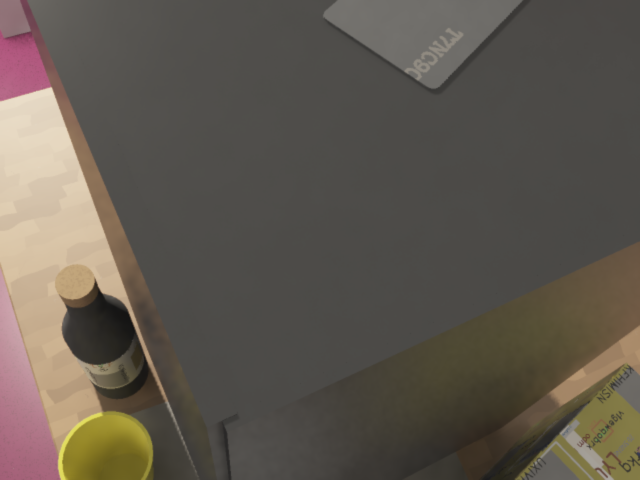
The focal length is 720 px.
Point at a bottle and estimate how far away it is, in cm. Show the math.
Pixel: (101, 334)
Opposite edges: (70, 349), (128, 312)
Size in the image = √((128 − 70)² + (349 − 312)²) = 69 px
Actual size ≈ 5.8 cm
Distance from the camera = focal length × actual size / size in the image = 720 × 5.8 / 69 = 60.5 cm
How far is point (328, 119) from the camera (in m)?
0.255
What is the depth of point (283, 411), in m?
0.212
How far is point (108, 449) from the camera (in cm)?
69.9
